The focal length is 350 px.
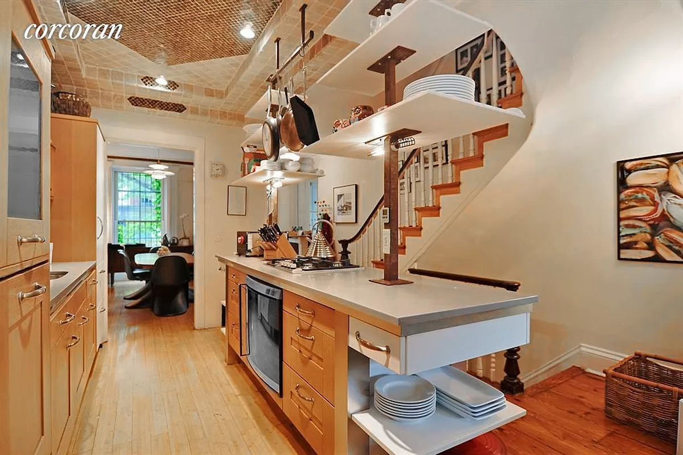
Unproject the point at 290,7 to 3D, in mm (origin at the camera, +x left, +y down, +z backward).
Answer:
(337, -1457, -2320)

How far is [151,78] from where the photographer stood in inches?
143

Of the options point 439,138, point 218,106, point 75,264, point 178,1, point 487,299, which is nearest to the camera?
point 487,299

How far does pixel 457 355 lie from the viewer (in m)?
1.27

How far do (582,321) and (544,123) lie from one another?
1.77 metres

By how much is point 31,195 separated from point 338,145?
4.53 feet

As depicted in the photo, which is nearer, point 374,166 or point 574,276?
point 574,276

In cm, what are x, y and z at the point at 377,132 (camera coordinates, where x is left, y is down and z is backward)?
(-18, -48, -176)

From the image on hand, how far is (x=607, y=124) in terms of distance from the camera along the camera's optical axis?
280 cm

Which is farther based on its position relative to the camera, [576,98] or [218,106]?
[218,106]

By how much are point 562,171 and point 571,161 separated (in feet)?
0.36

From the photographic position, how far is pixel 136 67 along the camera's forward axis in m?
3.41

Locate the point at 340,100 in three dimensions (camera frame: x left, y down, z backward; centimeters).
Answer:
(1, -158, -437)

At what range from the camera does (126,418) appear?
7.56ft

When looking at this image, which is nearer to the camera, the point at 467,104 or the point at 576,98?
the point at 467,104

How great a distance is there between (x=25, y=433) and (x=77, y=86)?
3.75m

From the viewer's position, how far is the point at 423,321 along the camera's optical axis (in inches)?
45.4

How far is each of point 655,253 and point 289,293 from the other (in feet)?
9.05

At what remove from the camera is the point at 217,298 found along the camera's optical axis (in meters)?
4.55

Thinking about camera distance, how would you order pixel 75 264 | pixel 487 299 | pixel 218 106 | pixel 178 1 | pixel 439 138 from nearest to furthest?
pixel 487 299, pixel 439 138, pixel 178 1, pixel 75 264, pixel 218 106

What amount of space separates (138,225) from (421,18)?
9.07 meters

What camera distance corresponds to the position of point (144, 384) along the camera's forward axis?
9.21ft

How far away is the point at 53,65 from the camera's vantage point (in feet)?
10.2
